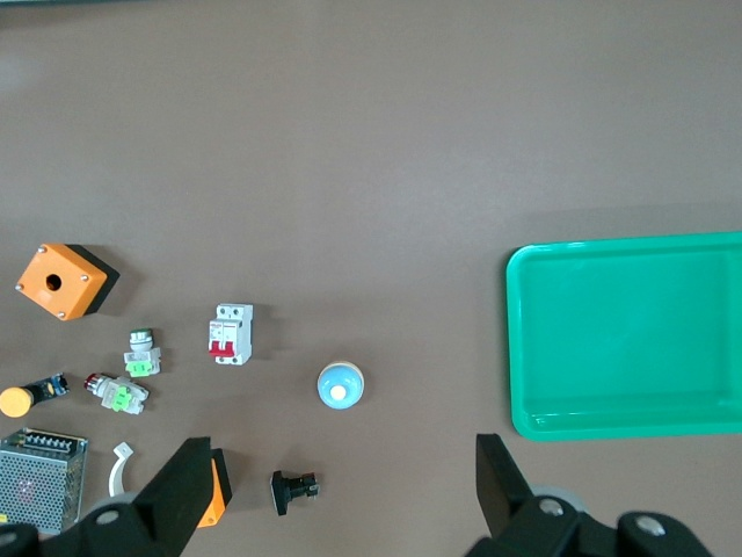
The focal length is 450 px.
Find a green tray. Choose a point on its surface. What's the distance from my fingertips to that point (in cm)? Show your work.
Where the fingertips would meet: at (344, 443), depth ≈ 16.4 cm
Green tray: at (624, 327), depth ≈ 60.8 cm
Forward = object depth − fingertip depth = 60.8 − 16.4 = 44.4 cm
Right of the fingertips ≈ 35.3 cm
Down from the fingertips ≈ 0.5 cm
Total distance = √(forward² + right² + down²) = √(44.4² + 35.3² + 0.5²) = 56.7 cm
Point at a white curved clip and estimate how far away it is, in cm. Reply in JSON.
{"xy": [124, 451], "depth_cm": 64.3}
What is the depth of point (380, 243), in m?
0.614
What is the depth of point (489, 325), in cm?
61.8
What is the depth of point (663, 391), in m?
0.612
